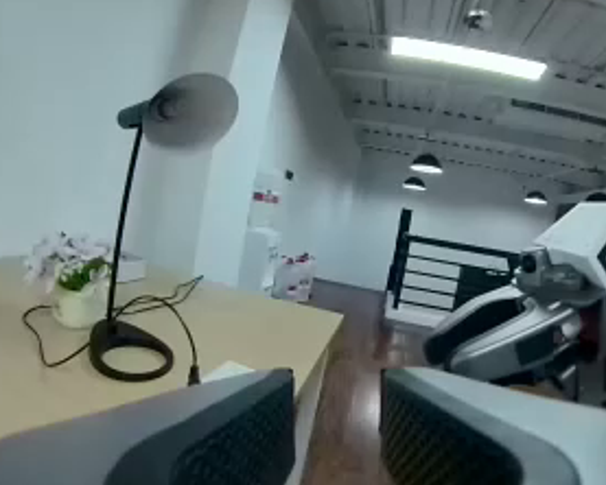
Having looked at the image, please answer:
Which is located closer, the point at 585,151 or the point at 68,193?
the point at 68,193

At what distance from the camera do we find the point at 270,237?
2144 millimetres

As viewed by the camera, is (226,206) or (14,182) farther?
(226,206)

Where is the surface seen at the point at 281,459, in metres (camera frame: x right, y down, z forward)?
(-0.008, 0.075, 0.105)

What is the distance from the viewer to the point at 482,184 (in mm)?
3783

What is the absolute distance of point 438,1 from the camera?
1974 mm

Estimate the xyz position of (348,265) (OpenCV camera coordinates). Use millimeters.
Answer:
(585, 301, 4216)

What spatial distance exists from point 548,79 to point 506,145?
1.11 meters

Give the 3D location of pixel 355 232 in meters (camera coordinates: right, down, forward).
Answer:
(0.664, -0.118, 4.155)

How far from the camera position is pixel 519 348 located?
0.676 feet

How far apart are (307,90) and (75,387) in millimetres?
2966

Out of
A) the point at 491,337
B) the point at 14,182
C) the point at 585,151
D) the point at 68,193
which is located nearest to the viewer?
the point at 491,337

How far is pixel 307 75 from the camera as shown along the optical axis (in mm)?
2792

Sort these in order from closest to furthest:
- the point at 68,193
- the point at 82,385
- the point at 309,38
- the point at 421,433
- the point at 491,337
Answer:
the point at 421,433 < the point at 491,337 < the point at 82,385 < the point at 68,193 < the point at 309,38

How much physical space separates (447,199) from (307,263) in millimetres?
1995

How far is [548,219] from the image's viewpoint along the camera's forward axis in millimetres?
3640

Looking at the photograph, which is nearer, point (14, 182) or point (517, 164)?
point (14, 182)

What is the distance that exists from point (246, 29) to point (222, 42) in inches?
5.22

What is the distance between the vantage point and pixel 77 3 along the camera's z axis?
76.3 cm

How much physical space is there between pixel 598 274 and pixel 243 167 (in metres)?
1.63

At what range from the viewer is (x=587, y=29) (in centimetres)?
167.3

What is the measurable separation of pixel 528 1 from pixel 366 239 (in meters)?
3.09

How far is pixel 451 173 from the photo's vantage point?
3.87 metres
